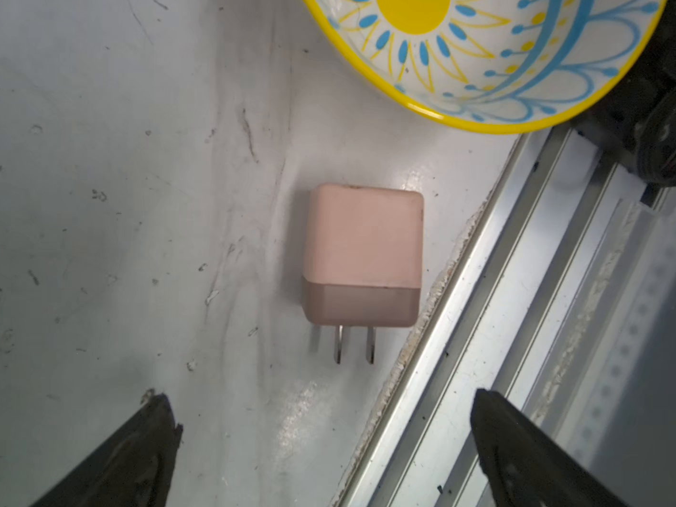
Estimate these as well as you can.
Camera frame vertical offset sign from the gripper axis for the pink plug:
up
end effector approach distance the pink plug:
0.027 m
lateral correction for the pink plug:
right 0.016 m
